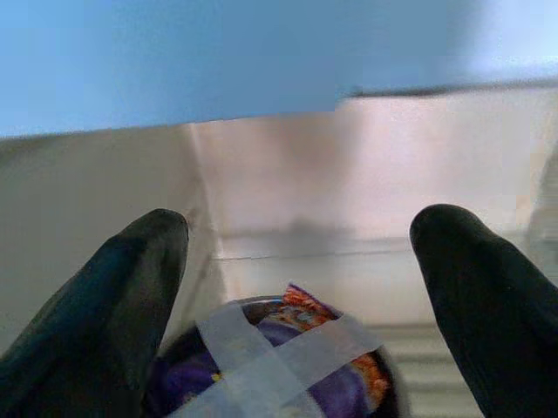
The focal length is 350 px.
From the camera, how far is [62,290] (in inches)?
2.52

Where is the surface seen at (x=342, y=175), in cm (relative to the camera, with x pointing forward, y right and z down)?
(33.5, 6.1, -2.9)

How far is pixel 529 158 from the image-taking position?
31.2 cm

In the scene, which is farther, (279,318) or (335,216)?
(335,216)

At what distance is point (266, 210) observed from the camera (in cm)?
36.8

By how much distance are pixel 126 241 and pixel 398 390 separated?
251 mm

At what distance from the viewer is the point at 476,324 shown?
71 millimetres

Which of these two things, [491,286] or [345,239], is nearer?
[491,286]

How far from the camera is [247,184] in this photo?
360mm

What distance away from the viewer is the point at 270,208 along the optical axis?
366mm

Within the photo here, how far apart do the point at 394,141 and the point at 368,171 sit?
0.04m

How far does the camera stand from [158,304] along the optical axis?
0.255 feet

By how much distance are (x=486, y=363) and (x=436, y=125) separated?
27.8 cm

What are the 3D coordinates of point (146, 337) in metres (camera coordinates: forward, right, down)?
(0.072, -0.028, 0.027)

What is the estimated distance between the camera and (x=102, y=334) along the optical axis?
5.8 cm

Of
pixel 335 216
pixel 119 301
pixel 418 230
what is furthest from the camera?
pixel 335 216

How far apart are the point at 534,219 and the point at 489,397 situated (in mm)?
345

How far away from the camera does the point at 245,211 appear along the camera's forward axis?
0.38 m

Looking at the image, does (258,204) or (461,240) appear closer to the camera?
(461,240)

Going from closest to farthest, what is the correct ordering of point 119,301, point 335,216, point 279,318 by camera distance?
point 119,301, point 279,318, point 335,216

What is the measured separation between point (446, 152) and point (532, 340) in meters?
0.29

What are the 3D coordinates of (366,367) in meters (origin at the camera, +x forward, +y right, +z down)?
(0.243, 0.061, 0.113)

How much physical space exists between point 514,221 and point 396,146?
0.15 metres
